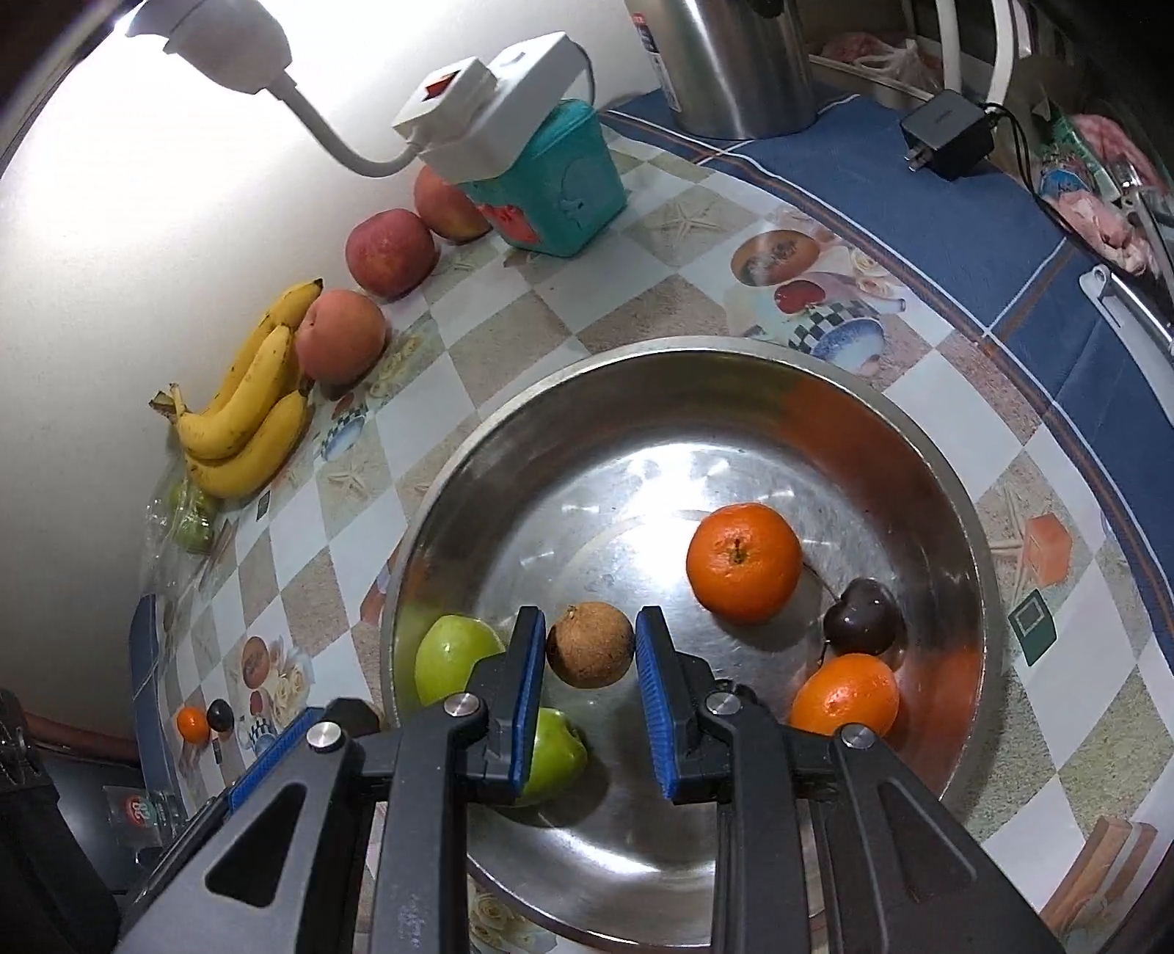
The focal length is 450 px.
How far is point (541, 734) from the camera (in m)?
0.14
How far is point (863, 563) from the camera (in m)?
0.14
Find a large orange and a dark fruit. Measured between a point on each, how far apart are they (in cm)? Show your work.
Large orange: pixel (743, 561), depth ≈ 12.9 cm
Dark fruit: pixel (863, 616), depth ≈ 12.1 cm
Offset in the image plane ≈ 4.5 cm
Depth offset = 12.9 − 12.1 = 0.8 cm
Total distance = √(offset in the image plane² + depth offset²) = √(4.5² + 0.8²) = 4.6 cm
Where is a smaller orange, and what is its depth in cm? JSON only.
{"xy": [843, 694], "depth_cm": 10.6}
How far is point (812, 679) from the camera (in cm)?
11.8
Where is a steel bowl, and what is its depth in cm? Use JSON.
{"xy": [660, 348], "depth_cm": 16.4}
